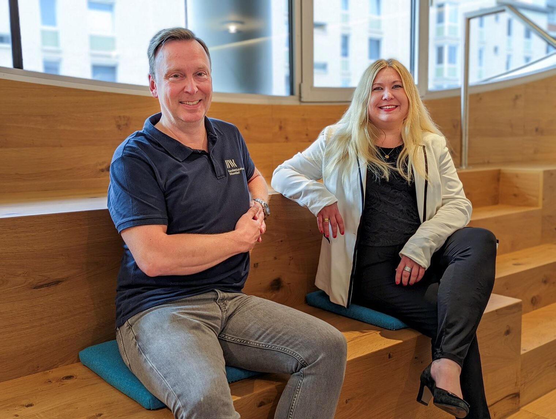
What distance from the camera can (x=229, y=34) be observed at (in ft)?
10.3

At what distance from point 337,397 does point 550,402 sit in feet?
4.38

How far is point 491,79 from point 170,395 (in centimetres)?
403

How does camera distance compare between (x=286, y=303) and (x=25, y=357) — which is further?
(x=286, y=303)

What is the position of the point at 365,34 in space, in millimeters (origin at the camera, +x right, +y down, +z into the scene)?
(561, -1119, 3660)

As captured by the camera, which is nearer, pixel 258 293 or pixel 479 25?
pixel 258 293

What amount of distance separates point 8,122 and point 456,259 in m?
1.75

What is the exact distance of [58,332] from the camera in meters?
1.65

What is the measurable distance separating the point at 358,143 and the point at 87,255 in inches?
39.0

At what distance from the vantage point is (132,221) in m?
1.42

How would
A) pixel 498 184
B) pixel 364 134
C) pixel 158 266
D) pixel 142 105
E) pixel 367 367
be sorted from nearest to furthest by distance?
pixel 158 266 < pixel 367 367 < pixel 364 134 < pixel 142 105 < pixel 498 184

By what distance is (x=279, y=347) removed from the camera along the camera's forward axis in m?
1.49

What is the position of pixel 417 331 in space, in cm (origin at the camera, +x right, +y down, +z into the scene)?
(47, 41, 192)

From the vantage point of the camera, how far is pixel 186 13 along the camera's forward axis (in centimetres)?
301

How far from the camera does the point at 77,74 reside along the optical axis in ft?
8.41

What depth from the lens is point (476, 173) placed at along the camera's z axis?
10.6ft

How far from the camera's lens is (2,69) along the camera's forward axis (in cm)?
226

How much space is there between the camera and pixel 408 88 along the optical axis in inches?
81.4

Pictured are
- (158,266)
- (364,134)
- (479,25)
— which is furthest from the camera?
(479,25)

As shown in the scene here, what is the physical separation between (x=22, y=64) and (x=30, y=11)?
0.24m

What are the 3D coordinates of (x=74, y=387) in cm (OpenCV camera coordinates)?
(-54, 48, 153)

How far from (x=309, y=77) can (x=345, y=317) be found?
69.9 inches

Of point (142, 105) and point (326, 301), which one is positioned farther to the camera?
point (142, 105)
